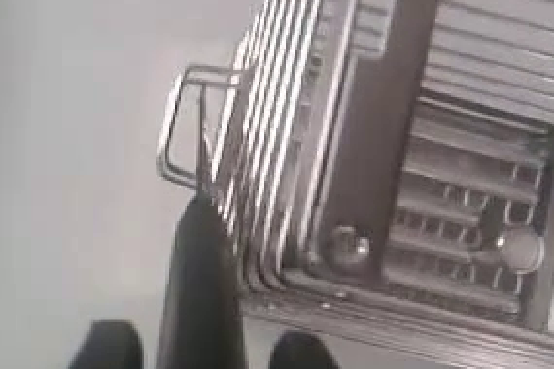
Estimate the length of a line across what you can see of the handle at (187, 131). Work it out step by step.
Real size ≈ 4.9 cm
Opposite edges: (169, 179), (213, 67)
Size in the image = √((213 − 169)² + (179 − 67)²) = 120 px
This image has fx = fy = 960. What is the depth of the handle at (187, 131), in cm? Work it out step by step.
Distance from the camera = focal length × real size / size in the image = 960 × 4.9 / 120 = 39.2 cm
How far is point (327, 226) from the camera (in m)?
0.151
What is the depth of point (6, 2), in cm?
37.5
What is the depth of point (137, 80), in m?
0.378
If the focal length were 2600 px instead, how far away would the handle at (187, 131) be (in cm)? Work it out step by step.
Distance from the camera = focal length × real size / size in the image = 2600 × 4.9 / 120 = 106.2 cm
